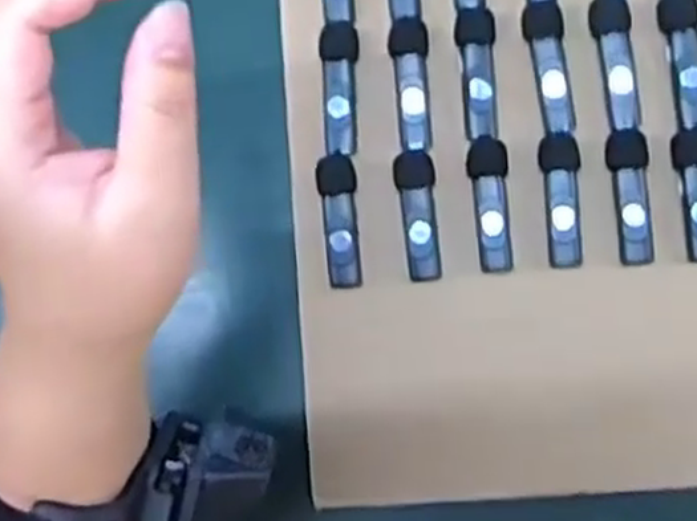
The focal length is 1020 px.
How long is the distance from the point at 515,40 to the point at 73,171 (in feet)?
0.93

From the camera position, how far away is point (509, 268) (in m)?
0.49

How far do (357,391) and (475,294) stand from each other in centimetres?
7.4

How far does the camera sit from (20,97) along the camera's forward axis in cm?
26.0

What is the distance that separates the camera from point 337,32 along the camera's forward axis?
0.50m

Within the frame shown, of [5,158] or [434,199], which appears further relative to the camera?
[434,199]

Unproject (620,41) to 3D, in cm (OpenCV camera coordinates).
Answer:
(13.2, -10.6, 49.3)

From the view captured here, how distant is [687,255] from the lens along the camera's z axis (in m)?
0.49

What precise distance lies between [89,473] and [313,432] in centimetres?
17.1

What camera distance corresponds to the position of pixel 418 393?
1.634 ft

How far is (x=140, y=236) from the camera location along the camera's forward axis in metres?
0.28

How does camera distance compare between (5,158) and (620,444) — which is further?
(620,444)

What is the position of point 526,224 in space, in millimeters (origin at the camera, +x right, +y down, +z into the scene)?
(85, -17, 490)

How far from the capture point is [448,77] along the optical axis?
497mm

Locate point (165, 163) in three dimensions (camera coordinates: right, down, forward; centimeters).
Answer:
(-5.0, -2.6, 27.6)

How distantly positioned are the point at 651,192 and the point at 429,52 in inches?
4.98

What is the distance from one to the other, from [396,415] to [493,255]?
0.298ft

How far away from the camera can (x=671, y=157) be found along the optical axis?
1.602 ft

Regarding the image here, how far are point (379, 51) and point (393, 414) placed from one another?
0.18 meters

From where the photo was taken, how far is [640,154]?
0.49 meters
